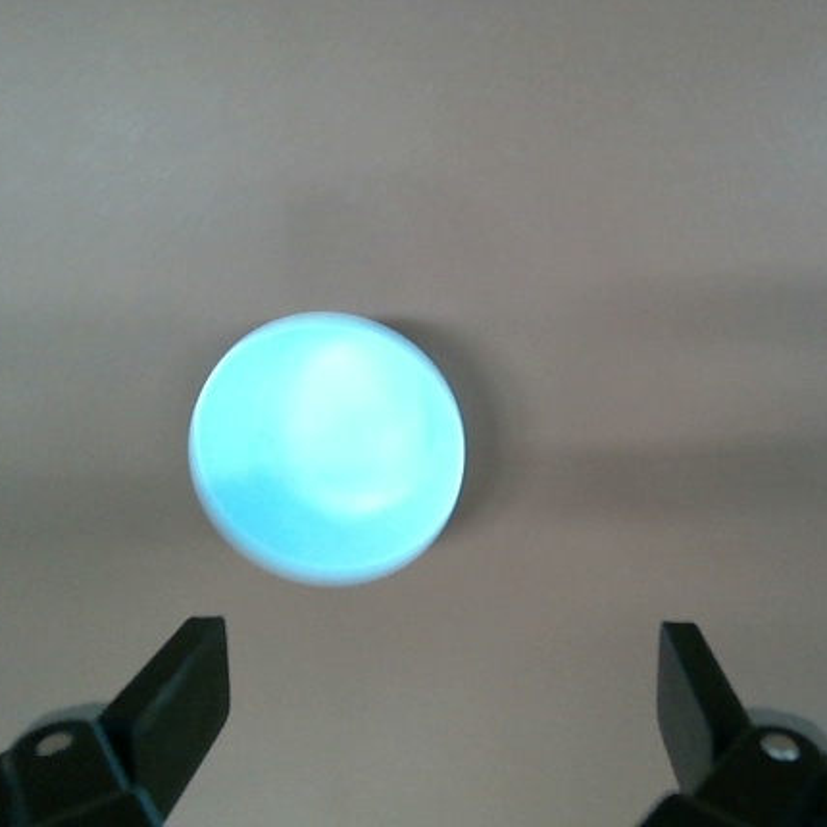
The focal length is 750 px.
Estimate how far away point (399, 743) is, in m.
0.398
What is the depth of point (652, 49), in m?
0.323
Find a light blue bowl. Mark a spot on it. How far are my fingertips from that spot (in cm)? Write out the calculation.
Where the fingertips would meet: pixel (450, 639), depth ≈ 16.4 cm
Light blue bowl: pixel (325, 422), depth ≈ 35.9 cm
Ahead = object depth - fingertip depth = 35.9 - 16.4 = 19.5 cm
Right of the fingertips ≈ -7.3 cm
Down from the fingertips ≈ -3.4 cm
Distance = √(ahead² + right² + down²) = √(19.5² + (-7.3)² + (-3.4)²) = 21.1 cm
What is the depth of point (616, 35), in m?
0.323
